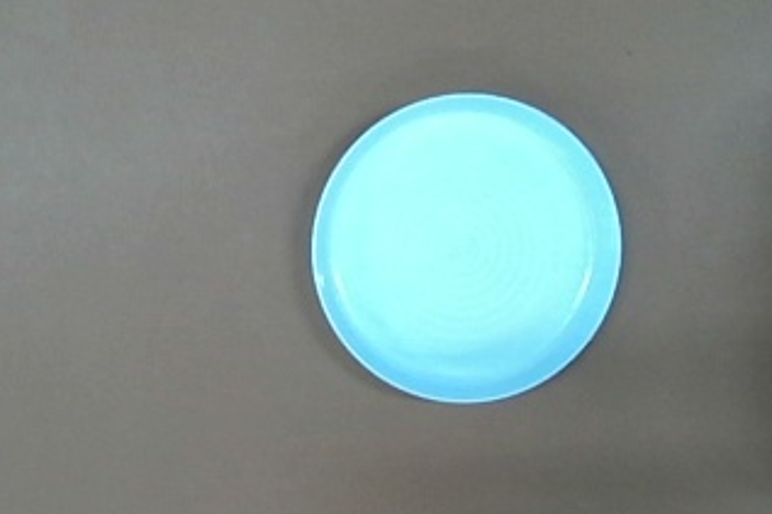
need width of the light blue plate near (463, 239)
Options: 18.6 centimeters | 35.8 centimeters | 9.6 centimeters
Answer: 18.6 centimeters
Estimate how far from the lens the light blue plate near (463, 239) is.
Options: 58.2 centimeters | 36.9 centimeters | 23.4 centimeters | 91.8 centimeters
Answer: 58.2 centimeters
